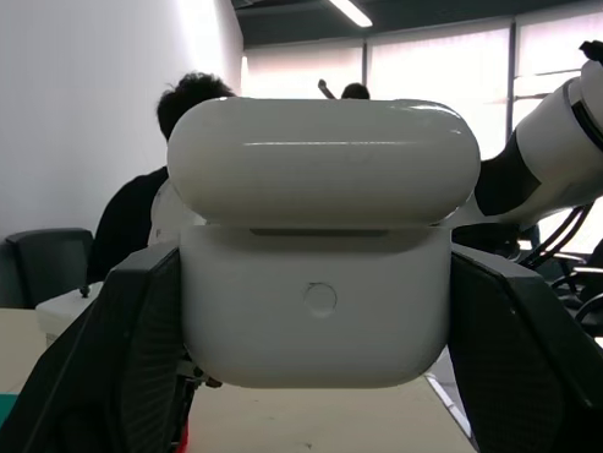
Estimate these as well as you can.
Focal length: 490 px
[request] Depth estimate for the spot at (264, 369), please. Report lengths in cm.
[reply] 8.6 cm
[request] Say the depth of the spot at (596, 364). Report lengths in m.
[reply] 0.062 m
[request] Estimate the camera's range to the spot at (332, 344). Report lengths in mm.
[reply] 85 mm
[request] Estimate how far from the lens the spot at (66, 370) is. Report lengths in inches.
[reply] 2.4 in
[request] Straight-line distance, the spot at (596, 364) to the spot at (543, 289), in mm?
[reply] 14 mm
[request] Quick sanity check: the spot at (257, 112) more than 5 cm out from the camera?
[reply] yep
